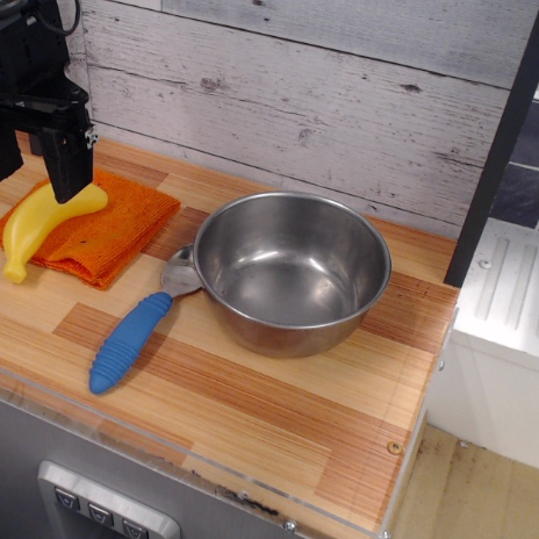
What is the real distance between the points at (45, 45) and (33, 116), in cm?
3.8
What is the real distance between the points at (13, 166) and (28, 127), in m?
0.055
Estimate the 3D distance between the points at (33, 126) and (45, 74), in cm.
2.8
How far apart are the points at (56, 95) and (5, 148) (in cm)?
8.1
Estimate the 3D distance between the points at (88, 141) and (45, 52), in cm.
5.4
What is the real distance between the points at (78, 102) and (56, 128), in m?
0.019
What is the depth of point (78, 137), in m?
0.374
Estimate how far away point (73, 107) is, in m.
0.365
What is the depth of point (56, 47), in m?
0.386
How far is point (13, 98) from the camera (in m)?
0.374
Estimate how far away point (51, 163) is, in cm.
38.5
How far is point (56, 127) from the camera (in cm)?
37.0
